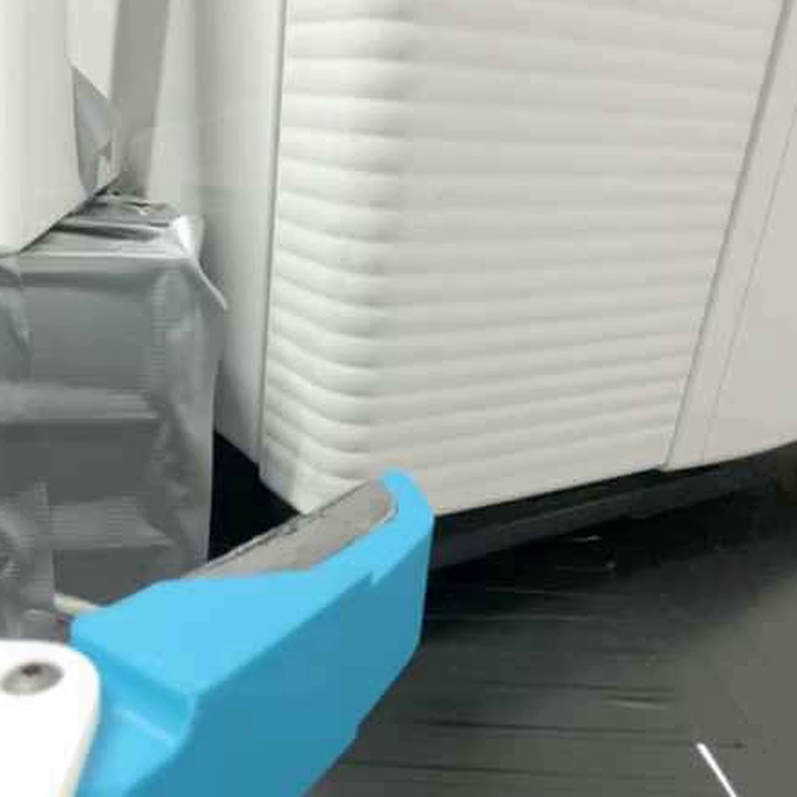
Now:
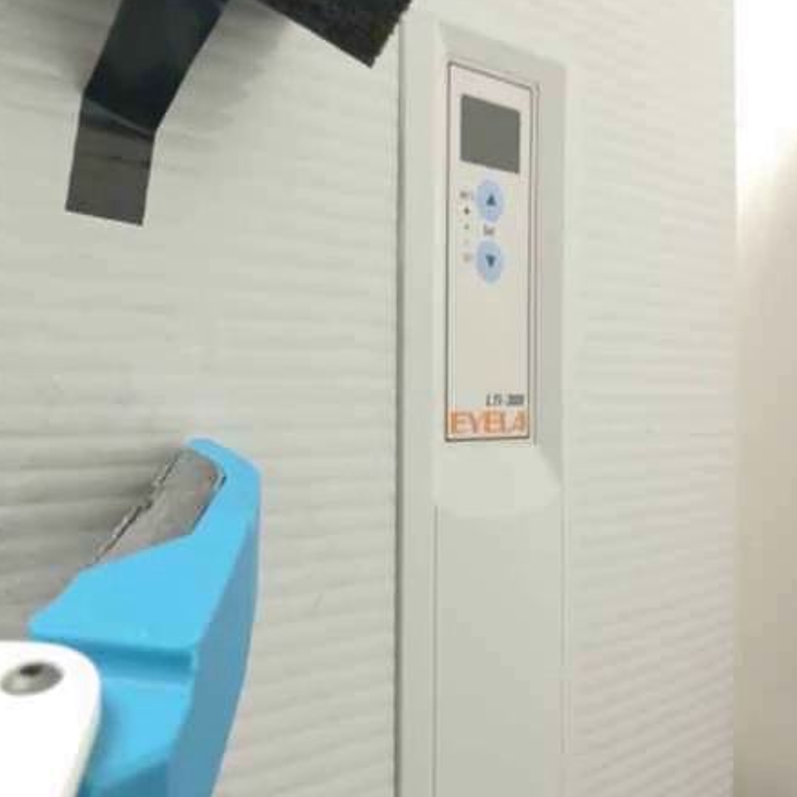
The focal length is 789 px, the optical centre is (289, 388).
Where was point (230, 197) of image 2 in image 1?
out of view
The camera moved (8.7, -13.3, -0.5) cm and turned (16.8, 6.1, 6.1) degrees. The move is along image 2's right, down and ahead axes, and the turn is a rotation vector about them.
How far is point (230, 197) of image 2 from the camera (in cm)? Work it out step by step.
Same point in image 1: out of view, so can't triangulate
Estimated depth: about 13.8 cm
